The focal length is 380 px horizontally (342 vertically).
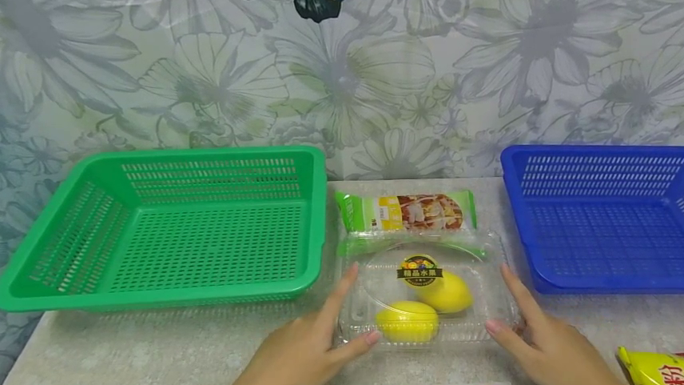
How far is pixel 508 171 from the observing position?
52.5cm

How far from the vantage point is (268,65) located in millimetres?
530

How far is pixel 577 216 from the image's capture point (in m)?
0.57

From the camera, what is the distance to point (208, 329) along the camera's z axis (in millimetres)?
509

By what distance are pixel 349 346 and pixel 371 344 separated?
0.02 meters

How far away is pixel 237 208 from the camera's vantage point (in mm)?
639

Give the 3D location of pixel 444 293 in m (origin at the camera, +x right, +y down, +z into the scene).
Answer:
(0.126, 0.139, 0.456)

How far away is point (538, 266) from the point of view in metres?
0.51

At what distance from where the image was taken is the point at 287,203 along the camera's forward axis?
0.64 meters

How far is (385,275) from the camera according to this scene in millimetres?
543

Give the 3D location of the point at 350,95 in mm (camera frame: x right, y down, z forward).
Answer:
(14, -151, 547)

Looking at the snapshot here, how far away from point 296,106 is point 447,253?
0.33 meters

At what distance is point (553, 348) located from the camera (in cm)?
34.7

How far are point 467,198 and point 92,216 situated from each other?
54.7 cm

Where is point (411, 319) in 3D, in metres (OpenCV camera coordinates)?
(0.083, 0.172, 0.451)

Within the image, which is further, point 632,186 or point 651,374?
point 632,186

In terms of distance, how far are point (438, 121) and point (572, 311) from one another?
353 millimetres

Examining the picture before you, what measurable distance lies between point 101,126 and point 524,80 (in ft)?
1.98

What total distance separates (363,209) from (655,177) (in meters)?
0.48
